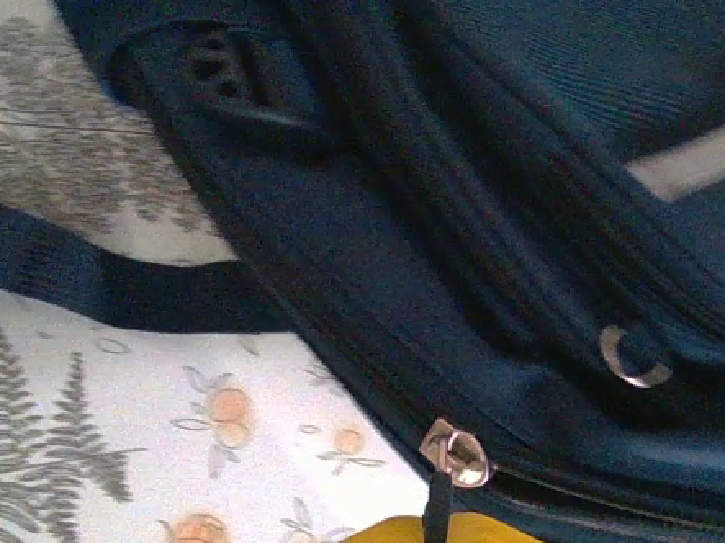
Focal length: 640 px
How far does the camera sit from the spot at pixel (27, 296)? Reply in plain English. In camera coordinates, the spot at pixel (27, 296) has a depth of 21.1 cm.
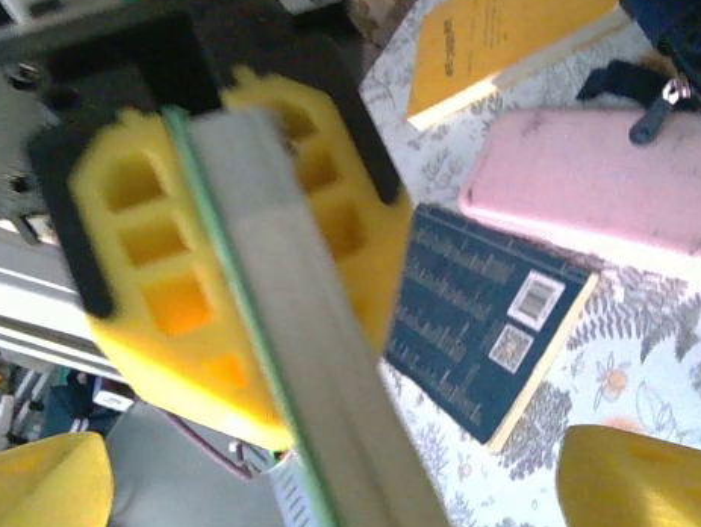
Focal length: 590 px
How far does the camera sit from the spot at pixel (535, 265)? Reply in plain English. In camera coordinates, the spot at pixel (535, 265) has a depth of 39.9 cm.
